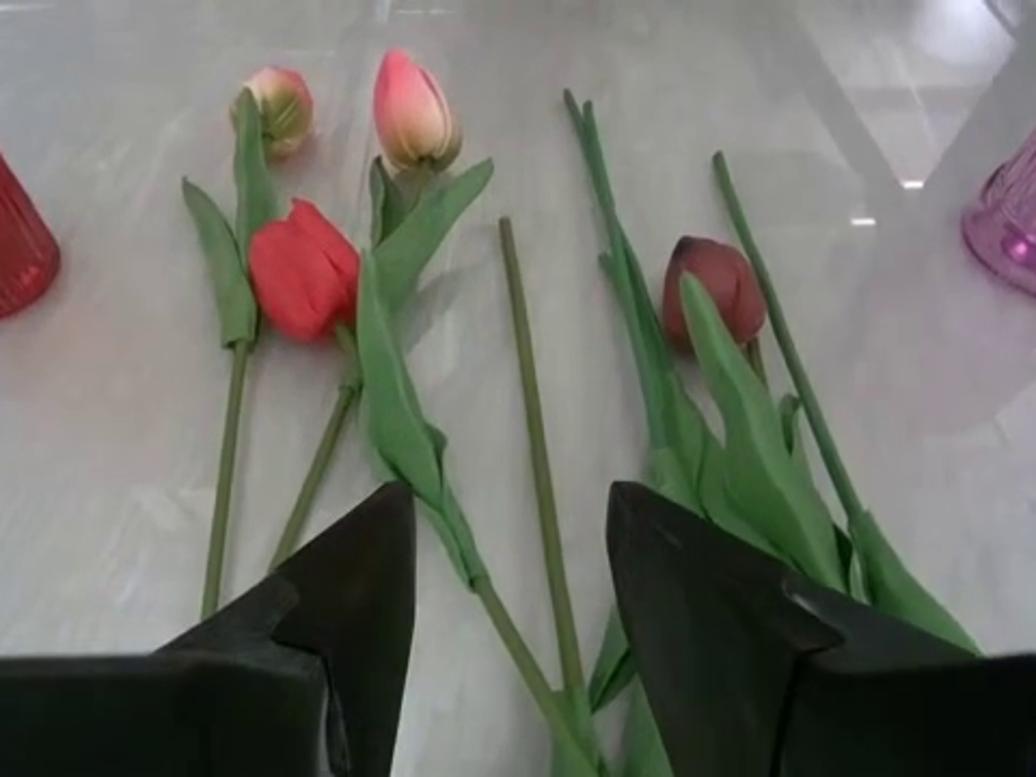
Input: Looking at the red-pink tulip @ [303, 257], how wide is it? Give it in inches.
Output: Just about 1.4 inches.
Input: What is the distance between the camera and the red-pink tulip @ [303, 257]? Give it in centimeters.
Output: Maybe 23.3 centimeters.
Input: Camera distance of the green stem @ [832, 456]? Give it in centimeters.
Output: Roughly 21.4 centimeters.
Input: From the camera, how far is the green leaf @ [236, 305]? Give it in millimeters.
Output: 248 millimeters from the camera.
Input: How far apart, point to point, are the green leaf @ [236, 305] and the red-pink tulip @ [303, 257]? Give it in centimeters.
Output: About 3.4 centimeters apart.
